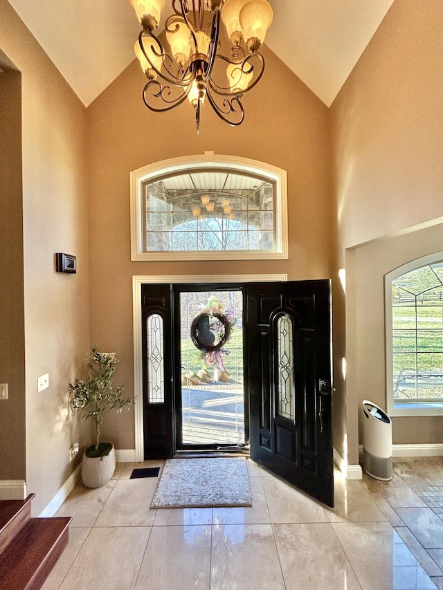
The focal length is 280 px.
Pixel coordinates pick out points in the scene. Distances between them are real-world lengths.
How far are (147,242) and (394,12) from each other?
9.21ft

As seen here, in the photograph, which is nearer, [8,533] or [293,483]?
[8,533]

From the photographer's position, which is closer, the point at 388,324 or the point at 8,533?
the point at 8,533

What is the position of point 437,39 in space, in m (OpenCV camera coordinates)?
(1.24, -1.47, 1.62)

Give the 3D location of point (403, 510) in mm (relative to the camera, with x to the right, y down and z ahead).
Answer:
(1546, 1831, 2400)

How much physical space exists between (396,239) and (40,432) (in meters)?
3.84

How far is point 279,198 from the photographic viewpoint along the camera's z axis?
10.5 ft

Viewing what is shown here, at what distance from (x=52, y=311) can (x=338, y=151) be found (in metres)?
3.21

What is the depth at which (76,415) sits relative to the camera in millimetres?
2859

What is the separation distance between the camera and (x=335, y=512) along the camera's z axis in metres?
2.40

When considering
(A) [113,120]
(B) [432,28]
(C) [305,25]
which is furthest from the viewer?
(A) [113,120]

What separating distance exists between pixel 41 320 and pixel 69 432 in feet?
3.87

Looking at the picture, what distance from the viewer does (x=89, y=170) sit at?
10.3ft

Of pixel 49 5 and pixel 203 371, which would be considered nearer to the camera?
pixel 49 5

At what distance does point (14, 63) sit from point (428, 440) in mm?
5213

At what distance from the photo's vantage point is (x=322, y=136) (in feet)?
10.4

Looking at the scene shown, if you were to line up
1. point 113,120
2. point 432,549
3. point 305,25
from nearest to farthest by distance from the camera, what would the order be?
point 432,549 < point 305,25 < point 113,120

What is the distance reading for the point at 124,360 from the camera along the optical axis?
10.3 feet

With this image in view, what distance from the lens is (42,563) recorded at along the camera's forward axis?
5.93 ft

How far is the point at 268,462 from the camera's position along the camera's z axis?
2.95m

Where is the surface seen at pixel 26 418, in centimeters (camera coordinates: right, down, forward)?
(-147, 93, 213)

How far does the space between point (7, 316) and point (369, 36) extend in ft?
12.0

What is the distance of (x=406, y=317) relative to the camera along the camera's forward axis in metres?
3.23
